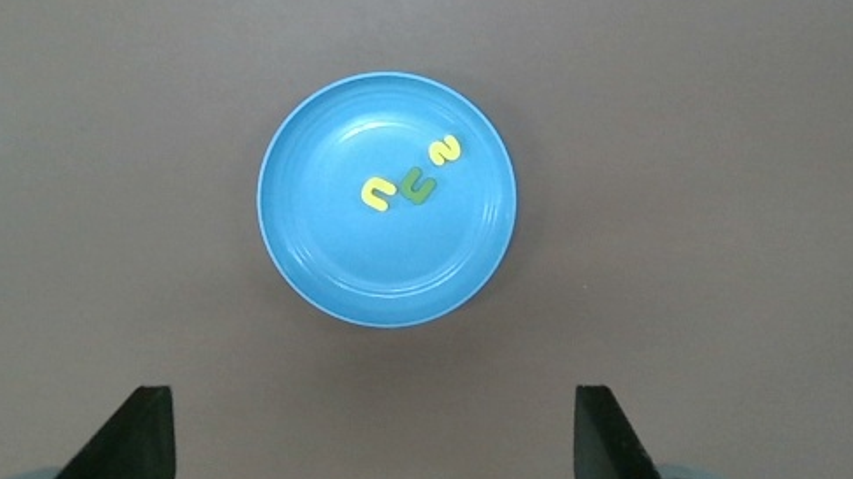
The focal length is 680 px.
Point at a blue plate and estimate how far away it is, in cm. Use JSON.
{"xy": [385, 179], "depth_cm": 53.5}
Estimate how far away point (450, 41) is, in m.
0.534
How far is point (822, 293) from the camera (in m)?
0.558
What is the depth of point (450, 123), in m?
0.532
